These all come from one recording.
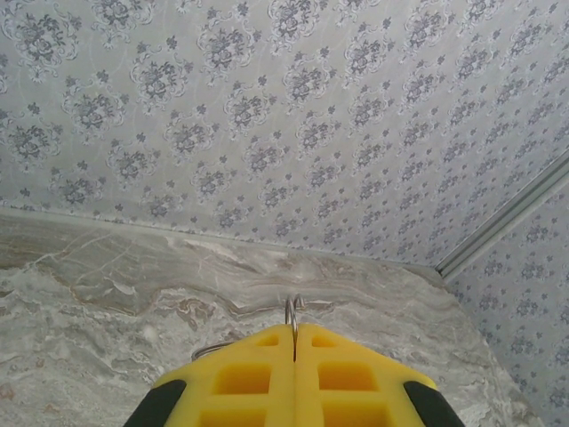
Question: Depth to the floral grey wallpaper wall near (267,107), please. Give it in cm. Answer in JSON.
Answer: {"value_cm": 47.9}

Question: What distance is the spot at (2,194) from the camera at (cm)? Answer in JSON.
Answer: {"value_cm": 45.4}

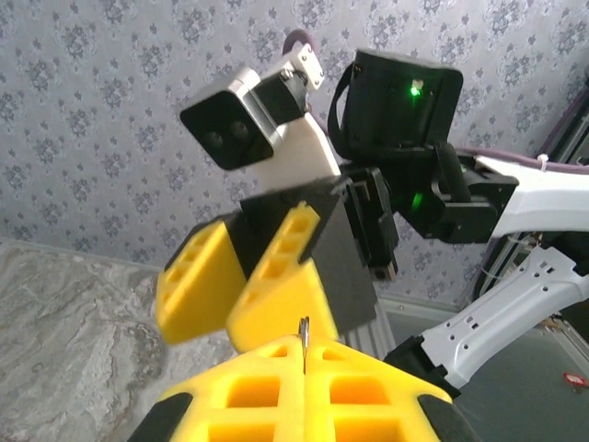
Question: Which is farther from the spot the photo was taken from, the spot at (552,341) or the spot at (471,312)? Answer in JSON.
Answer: {"value": "spot at (552,341)"}

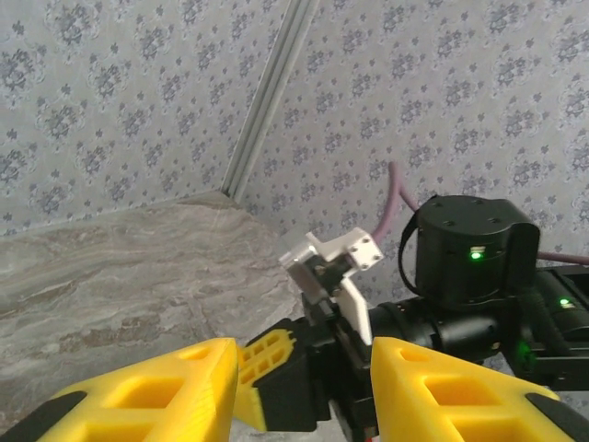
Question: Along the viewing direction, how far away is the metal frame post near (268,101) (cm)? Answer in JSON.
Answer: {"value_cm": 82.3}

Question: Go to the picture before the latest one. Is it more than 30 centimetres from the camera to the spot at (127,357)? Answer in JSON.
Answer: {"value": true}

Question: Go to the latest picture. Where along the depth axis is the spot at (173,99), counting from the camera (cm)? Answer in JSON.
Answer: {"value_cm": 63.6}

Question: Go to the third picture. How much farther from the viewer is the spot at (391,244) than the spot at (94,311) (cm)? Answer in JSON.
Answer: {"value_cm": 30.9}

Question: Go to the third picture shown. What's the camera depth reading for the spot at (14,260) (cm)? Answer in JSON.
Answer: {"value_cm": 47.5}

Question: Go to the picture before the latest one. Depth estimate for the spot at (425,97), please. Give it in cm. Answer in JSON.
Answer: {"value_cm": 22.1}

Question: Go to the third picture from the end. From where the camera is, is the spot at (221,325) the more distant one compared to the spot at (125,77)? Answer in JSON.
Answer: {"value": true}

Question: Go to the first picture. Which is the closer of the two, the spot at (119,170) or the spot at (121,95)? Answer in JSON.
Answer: {"value": "spot at (121,95)"}

